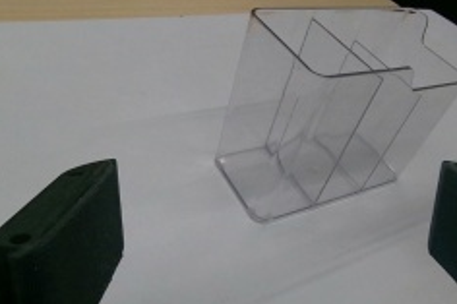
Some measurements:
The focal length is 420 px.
Determine the physical width of the organizer.
Answer:
roughly 13.1 centimetres
What distance separates the organizer from the camera?
Answer:
roughly 18.9 centimetres
